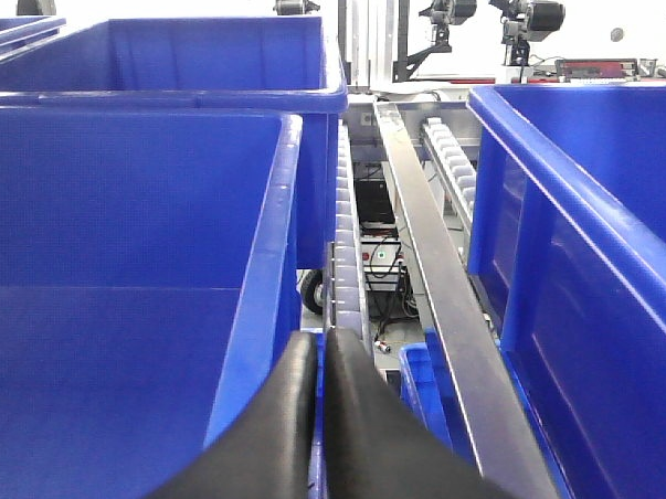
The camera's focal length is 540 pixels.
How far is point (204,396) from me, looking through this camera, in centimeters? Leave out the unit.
36.9

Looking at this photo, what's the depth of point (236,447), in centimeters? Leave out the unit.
7.3

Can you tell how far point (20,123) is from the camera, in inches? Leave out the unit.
15.9

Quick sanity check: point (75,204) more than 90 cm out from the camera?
nope

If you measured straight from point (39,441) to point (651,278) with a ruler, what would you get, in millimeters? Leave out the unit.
344

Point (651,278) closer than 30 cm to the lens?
yep

